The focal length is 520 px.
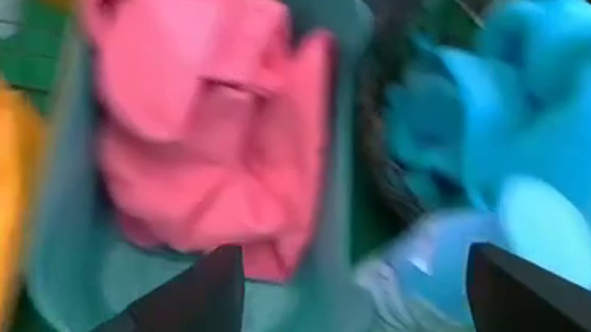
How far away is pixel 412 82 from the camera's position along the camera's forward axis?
44.7 cm

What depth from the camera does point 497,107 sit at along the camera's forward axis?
35.7 centimetres

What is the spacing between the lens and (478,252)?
101 millimetres

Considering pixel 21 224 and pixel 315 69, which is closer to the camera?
pixel 21 224

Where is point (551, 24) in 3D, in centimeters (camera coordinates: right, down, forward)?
(16.3, -8.9, 32.9)

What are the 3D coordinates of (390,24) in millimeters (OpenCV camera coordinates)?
(83, -122, 454)

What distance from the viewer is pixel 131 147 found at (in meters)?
0.349

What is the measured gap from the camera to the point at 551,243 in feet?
0.641

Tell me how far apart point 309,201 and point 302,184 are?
14mm

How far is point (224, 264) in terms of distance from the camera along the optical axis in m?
0.094

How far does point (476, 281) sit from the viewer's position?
0.332ft

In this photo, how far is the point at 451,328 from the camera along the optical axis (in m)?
0.263

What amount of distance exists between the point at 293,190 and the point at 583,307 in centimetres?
33.2

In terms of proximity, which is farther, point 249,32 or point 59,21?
point 59,21

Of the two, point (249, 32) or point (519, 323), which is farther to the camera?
point (249, 32)

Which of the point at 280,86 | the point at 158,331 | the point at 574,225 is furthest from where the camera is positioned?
the point at 280,86

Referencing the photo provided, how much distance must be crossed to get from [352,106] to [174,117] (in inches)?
5.85

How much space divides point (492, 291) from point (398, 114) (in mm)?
362

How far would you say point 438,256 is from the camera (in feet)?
0.795

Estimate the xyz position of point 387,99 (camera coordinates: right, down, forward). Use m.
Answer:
(0.079, -0.057, 0.450)

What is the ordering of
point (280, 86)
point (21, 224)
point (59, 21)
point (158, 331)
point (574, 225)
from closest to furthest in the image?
1. point (158, 331)
2. point (574, 225)
3. point (21, 224)
4. point (280, 86)
5. point (59, 21)

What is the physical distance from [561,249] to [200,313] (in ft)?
0.547

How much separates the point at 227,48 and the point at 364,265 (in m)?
0.168
